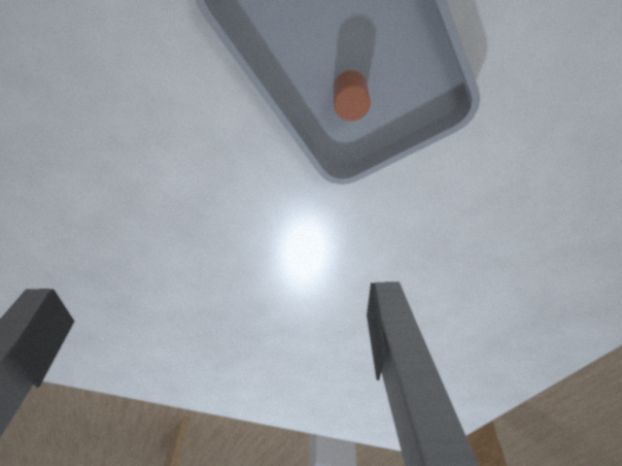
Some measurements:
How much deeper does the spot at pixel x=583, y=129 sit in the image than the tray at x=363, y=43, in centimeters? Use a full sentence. The additional distance from the camera to the spot at pixel x=583, y=129, beyond the tray at x=363, y=43, is 4.3 cm.
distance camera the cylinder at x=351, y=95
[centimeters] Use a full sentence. The cylinder at x=351, y=95 appears at a camera distance of 27.8 cm.
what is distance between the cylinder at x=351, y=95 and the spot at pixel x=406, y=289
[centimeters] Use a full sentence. In the real scene, the cylinder at x=351, y=95 and the spot at pixel x=406, y=289 are separated by 26.4 cm, point to point.
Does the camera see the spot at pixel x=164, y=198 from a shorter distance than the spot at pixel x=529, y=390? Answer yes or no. Yes
